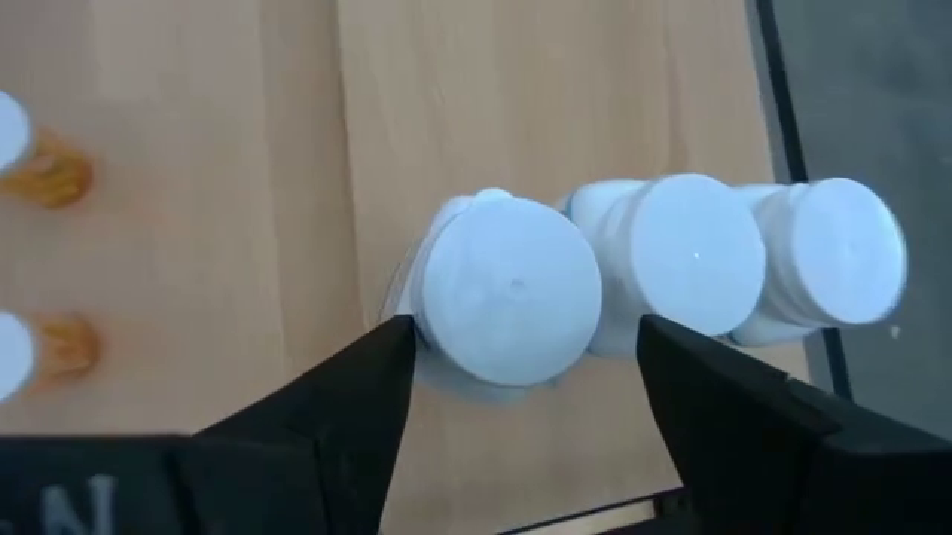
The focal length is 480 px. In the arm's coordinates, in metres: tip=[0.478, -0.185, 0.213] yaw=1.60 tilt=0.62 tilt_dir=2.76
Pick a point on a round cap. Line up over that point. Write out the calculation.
Round cap: at (510, 281)
Where the gripper would land: (521, 350)
Error right in the picture ≈ -0.008 m
Error up in the picture ≈ 0.013 m
Picture right, in the arm's axes = (cos(yaw), sin(yaw)) = (cos(1.60), sin(1.60)) = (-0.029, 1.000)
Picture up, in the arm's axes = (-sin(yaw), cos(yaw)) = (-1.000, -0.029)
Move = error right × picture right + error up × picture up = -0.008 × (-0.029, 1.000) + 0.013 × (-1.000, -0.029) = (-0.013, -0.008) m
New position = tip + move = (0.478, -0.185) + (-0.013, -0.008) = (0.465, -0.193) m
Distance to move = √((-0.013)² + (-0.008)²) = 0.015 m
Lined up before the move (within 0.02 m)? 0.015 < 0.02, so yes
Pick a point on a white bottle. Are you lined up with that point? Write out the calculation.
White bottle: at (830, 231)
Where the gripper would land: (521, 350)
Error right in the picture ≈ 0.083 m
Error up in the picture ≈ 0.032 m
Picture right, in the arm's axes = (cos(yaw), sin(yaw)) = (cos(1.60), sin(1.60)) = (-0.029, 1.000)
Picture up, in the arm's axes = (-sin(yaw), cos(yaw)) = (-1.000, -0.029)
Move = error right × picture right + error up × picture up = 0.083 × (-0.029, 1.000) + 0.032 × (-1.000, -0.029) = (-0.034, 0.082) m
New position = tip + move = (0.478, -0.185) + (-0.034, 0.082) = (0.444, -0.103) m
Distance to move = √((-0.034)² + 0.082²) = 0.089 m
Lined up (within 0.02 m)? 0.089 ≥ 0.02, so no
